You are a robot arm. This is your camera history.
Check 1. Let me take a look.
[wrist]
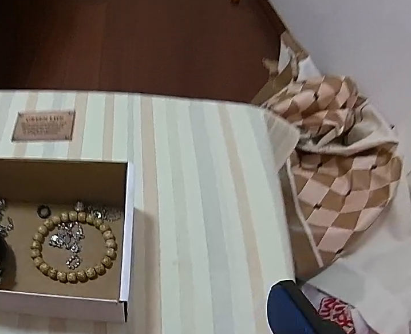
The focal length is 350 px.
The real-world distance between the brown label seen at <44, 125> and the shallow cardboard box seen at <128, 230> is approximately 0.21 m.
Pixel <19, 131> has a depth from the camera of 0.37 m.
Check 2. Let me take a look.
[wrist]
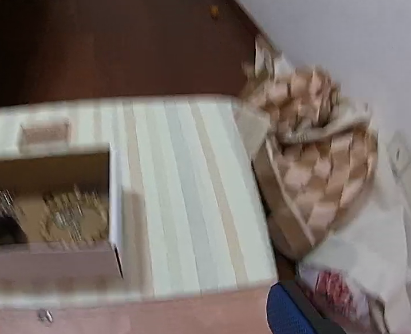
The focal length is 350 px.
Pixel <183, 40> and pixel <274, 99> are 0.86 m apart.
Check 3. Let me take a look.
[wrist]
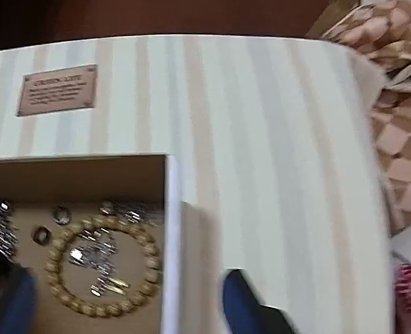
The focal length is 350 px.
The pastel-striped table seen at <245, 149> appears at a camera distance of 0.27 m.
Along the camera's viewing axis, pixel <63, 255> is 0.23 m out.
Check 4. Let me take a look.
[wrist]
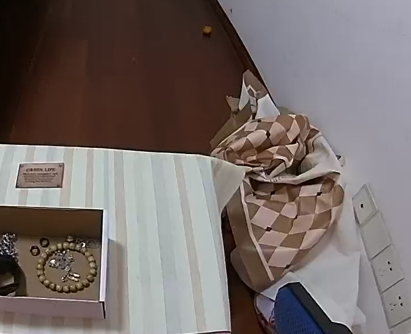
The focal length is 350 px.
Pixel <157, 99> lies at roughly 1.36 m from the camera.
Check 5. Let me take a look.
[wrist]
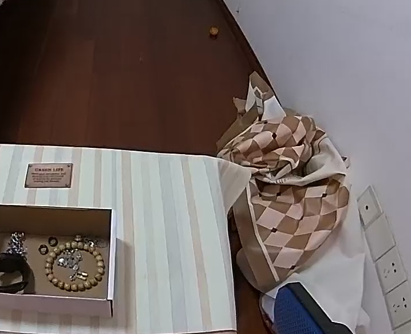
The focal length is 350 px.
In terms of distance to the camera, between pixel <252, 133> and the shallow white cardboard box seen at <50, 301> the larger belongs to pixel <252, 133>.
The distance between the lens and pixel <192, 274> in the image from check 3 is 0.23 m.
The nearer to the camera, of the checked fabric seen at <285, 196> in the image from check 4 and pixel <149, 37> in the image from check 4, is the checked fabric seen at <285, 196> in the image from check 4.
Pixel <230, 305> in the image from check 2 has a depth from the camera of 0.33 m.
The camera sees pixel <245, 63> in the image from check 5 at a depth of 1.67 m.
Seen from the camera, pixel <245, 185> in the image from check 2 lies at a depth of 0.43 m.
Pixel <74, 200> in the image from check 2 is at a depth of 0.38 m.
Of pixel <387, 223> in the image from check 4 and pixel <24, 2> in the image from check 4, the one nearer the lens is pixel <387, 223> in the image from check 4.
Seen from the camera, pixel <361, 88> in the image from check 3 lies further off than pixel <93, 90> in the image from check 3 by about 0.08 m.
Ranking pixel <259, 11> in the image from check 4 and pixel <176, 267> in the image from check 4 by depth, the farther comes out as pixel <259, 11> in the image from check 4.
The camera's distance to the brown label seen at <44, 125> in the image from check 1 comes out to 0.38 m.
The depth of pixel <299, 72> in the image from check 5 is 1.19 m.
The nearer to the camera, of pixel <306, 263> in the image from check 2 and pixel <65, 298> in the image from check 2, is pixel <65, 298> in the image from check 2.
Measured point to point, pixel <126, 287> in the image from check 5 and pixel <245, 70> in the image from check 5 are 1.38 m apart.
